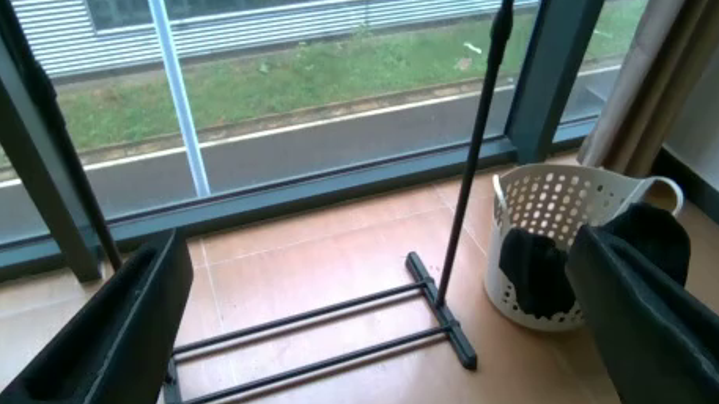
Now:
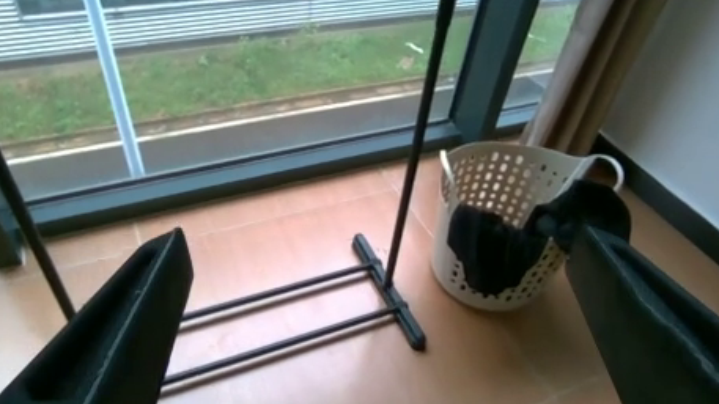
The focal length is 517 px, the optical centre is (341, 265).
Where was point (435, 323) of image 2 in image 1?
[486, 342]
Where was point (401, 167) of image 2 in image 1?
[456, 184]
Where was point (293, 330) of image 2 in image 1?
[349, 346]
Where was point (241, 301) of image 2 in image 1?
[299, 316]
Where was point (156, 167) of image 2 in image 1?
[220, 184]
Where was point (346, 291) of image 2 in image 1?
[400, 309]
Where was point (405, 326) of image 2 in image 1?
[456, 344]
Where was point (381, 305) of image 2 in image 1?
[434, 324]
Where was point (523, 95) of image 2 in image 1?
[582, 107]
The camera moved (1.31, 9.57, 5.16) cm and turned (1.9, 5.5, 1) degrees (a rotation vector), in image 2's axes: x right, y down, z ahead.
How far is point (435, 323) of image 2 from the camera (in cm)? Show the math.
Match in image 1: (486, 342)
Lens distortion: small
Without the rotation = (486, 342) rotated by (-1.9, -5.5, -1) degrees = (436, 356)
Disparity in y = 356 - 323 = 33 px
Pixels from centre = 356 - 265 = 91 px
Depth = (focal length × move down - pixels from centre × move ahead) / disparity = (517 × 9.57 - 91 × 5.16) / 33 = (4947.69 - 469.56) / 33 = 4478.13 / 33 = 135.7 cm
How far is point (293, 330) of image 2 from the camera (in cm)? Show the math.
Match in image 1: (349, 346)
Lens distortion: small
Without the rotation = (349, 346) rotated by (-1.9, -5.5, -1) degrees = (301, 364)
Disparity in y = 364 - 330 = 34 px
Pixels from centre = 364 - 265 = 99 px
Depth = (focal length × move down - pixels from centre × move ahead) / disparity = (517 × 9.57 - 99 × 5.16) / 34 = (4947.69 - 510.84) / 34 = 4436.85 / 34 = 130.5 cm
